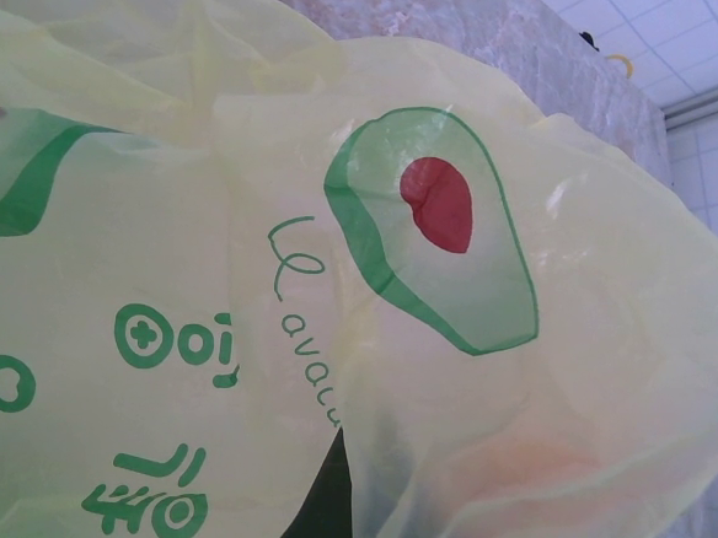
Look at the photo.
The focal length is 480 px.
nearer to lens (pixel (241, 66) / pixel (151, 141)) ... pixel (151, 141)
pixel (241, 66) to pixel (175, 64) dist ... 33 millimetres
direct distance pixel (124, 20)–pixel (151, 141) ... 75 millimetres
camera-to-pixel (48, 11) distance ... 218 millimetres
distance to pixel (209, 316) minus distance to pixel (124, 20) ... -32 millimetres
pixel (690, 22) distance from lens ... 587 millimetres
